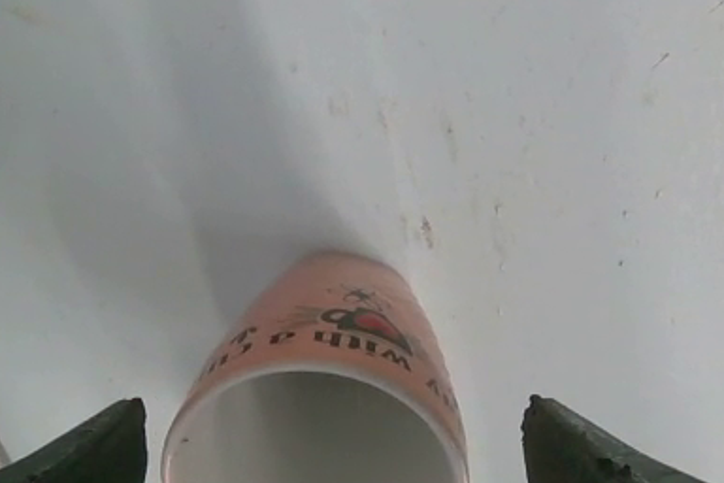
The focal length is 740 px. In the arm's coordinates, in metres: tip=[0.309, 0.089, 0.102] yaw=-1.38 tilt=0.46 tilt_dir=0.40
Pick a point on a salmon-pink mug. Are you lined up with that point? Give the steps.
Salmon-pink mug: pixel (313, 459)
Where the gripper would land: (366, 272)
Offset right in the picture ≈ -0.010 m
Offset up in the picture ≈ -0.038 m
Picture right, in the arm's axes = (cos(yaw), sin(yaw)) = (cos(-1.38), sin(-1.38)) = (0.190, -0.982)
Picture up, in the arm's axes = (-sin(yaw), cos(yaw)) = (0.982, 0.190)
Move = offset right · picture right + offset up · picture up = -0.010 · (0.190, -0.982) + (-0.038) · (0.982, 0.190) = (-0.039, 0.003) m
New position = tip + move = (0.309, 0.089) + (-0.039, 0.003) = (0.270, 0.092) m
Distance to move = √((-0.039)² + 0.003²) = 0.039 m
Lined up (within 0.02 m)? 0.039 ≥ 0.02, so no
